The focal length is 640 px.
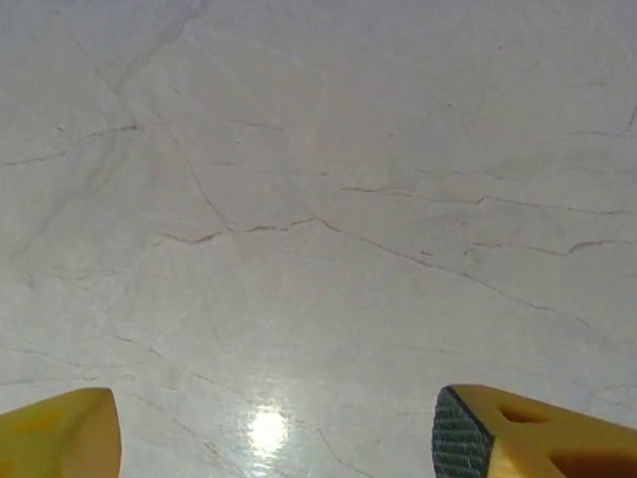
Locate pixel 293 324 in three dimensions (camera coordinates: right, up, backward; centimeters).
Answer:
(-1.0, -3.4, -25.8)

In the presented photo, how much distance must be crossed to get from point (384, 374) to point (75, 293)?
13.6cm

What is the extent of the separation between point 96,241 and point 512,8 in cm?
18.7

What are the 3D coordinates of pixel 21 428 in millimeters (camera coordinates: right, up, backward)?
(-36, -23, -77)

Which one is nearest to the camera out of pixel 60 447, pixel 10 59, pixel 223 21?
pixel 60 447

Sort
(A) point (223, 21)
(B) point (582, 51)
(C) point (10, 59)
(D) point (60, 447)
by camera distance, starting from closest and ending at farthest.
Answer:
(D) point (60, 447)
(B) point (582, 51)
(A) point (223, 21)
(C) point (10, 59)

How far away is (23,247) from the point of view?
0.906 feet

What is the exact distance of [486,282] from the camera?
0.786 feet

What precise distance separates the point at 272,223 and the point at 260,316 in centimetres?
3.9

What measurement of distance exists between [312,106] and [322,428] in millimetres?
129

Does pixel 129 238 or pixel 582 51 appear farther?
pixel 129 238

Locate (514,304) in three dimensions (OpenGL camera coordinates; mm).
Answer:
(70, -23, -239)

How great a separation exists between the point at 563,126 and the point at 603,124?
0.013 meters

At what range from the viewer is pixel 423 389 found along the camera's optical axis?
253mm

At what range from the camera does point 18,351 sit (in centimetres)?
28.9

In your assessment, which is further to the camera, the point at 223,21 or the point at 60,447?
the point at 223,21

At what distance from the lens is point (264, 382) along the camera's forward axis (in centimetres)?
26.6

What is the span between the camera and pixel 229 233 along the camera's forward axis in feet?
0.837

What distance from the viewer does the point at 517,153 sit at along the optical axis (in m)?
0.227

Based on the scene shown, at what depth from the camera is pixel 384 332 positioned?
251mm

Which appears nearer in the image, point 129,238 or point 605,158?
point 605,158

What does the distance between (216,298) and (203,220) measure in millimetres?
33

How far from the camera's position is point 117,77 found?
25.0 cm
